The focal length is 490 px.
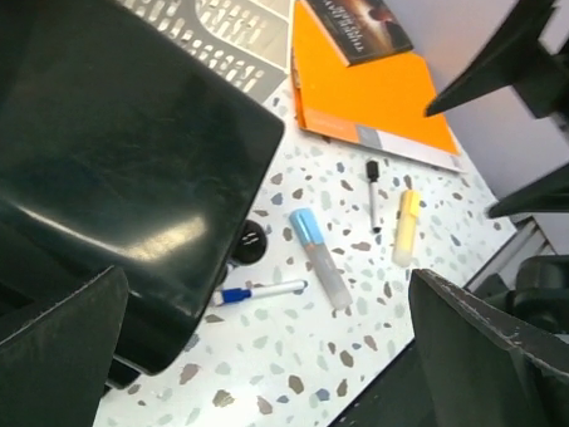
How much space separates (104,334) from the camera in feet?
0.43

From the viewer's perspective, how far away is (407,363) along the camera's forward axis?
55.8 cm

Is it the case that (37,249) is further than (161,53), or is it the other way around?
(161,53)

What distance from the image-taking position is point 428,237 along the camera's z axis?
675 millimetres

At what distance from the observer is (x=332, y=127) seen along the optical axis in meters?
0.64

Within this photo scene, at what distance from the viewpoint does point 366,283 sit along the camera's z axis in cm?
57.7

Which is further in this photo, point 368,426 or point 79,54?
point 368,426

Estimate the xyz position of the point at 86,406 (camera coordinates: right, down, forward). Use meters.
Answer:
(-0.048, 0.046, 0.120)

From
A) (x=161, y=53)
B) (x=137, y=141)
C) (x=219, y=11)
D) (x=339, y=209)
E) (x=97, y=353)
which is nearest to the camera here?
(x=97, y=353)

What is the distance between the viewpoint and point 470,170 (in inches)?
31.79

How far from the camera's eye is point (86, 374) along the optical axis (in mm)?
120

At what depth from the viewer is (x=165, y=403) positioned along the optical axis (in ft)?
1.32

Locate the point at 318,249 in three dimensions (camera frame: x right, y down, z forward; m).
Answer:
(0.038, 0.039, 0.542)

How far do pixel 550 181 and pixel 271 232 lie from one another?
11.48 inches

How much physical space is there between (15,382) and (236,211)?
201 millimetres

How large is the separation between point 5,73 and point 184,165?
0.329 ft

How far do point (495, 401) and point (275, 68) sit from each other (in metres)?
0.46

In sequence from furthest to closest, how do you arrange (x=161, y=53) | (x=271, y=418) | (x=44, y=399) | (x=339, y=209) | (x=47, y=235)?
(x=339, y=209), (x=271, y=418), (x=161, y=53), (x=47, y=235), (x=44, y=399)

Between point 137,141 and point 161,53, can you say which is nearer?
point 137,141

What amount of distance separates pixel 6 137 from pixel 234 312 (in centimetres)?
28.4

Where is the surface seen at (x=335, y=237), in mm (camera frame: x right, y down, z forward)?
(61, 28, 580)

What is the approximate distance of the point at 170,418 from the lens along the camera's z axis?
1.317 feet
